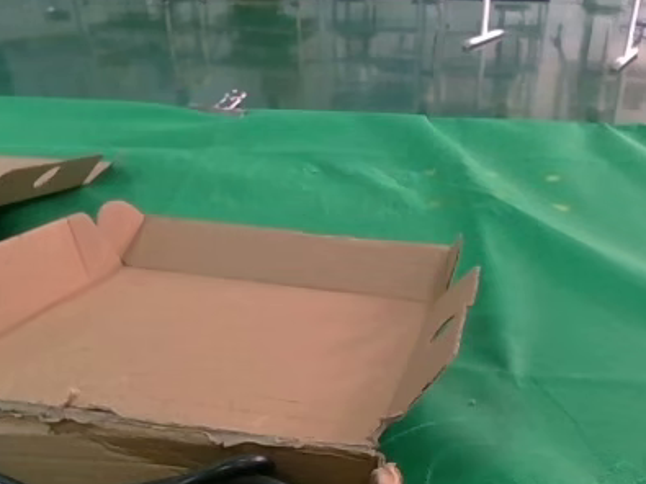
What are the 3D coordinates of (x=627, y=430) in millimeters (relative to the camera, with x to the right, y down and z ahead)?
(151, 94, 302)

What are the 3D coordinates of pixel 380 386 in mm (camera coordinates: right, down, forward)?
(28, 70, 305)

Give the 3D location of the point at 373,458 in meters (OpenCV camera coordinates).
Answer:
(0.019, 0.083, 0.242)

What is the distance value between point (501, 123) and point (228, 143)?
29.1 cm

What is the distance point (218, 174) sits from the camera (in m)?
0.602

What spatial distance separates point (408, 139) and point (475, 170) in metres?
0.101

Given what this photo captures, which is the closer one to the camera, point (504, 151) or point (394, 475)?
point (394, 475)

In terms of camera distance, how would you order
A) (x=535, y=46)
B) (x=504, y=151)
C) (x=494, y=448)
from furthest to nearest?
(x=535, y=46), (x=504, y=151), (x=494, y=448)

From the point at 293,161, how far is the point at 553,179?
0.243 m

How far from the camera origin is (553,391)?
0.329 meters

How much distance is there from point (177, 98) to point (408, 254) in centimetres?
297.9

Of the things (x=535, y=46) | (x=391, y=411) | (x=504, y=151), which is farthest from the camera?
(x=535, y=46)

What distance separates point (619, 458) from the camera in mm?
288

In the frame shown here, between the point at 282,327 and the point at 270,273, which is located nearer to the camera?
the point at 282,327

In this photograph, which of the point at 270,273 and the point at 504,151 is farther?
the point at 504,151

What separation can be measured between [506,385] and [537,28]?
13.313 feet

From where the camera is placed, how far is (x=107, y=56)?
12.548 ft

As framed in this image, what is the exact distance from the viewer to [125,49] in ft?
12.921

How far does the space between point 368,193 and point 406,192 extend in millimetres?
33

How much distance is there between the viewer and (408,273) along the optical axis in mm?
416

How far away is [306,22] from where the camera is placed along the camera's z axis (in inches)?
168.71

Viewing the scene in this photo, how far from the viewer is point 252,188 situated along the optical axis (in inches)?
22.55

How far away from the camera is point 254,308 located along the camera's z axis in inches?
15.64
